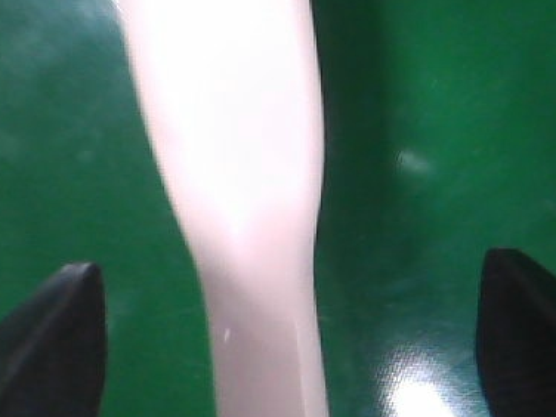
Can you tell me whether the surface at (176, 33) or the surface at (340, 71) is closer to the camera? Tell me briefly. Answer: That would be the surface at (176, 33).
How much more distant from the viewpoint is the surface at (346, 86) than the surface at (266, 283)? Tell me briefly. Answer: About 47 millimeters further away.
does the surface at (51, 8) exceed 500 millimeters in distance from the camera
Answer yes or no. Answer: no
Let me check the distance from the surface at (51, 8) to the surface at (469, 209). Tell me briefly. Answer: Around 135 millimeters.
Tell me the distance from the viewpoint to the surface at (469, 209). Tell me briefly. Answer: Approximately 217 millimeters.
